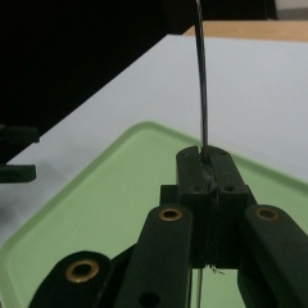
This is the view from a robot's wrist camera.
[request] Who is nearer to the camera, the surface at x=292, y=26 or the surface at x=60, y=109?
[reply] The surface at x=292, y=26.
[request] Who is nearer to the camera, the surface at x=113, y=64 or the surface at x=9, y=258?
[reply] The surface at x=9, y=258.
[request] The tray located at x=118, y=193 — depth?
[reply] 13.8 inches.
